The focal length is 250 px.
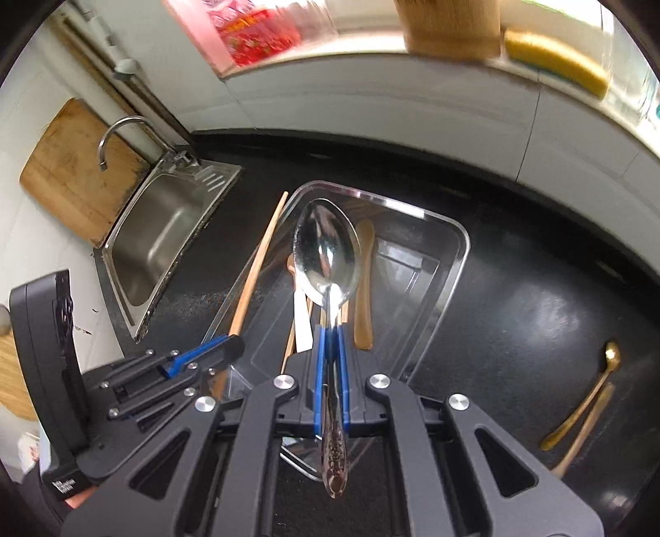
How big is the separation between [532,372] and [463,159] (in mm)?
246

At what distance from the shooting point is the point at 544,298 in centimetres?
20.1

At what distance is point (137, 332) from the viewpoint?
0.364 meters

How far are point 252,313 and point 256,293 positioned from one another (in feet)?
0.082

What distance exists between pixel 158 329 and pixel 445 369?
437mm

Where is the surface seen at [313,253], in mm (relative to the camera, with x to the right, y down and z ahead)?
(-10, -10, 139)

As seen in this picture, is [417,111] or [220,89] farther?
[220,89]

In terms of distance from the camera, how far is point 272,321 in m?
0.291

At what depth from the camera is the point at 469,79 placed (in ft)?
0.500

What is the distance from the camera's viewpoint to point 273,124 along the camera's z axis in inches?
15.21

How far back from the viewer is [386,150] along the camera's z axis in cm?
29.7

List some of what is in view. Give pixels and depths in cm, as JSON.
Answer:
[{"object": "steel sink", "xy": [161, 231], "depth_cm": 70.8}, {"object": "black counter", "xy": [516, 322], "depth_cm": 20.5}]

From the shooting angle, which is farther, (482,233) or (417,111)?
(482,233)

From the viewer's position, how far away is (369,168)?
13.30 inches

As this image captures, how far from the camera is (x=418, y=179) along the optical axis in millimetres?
304

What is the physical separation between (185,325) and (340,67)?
1.341ft

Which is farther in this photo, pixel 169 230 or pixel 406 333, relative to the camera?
pixel 169 230

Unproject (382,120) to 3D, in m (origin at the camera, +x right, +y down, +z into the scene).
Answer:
(0.061, -0.183, 0.265)
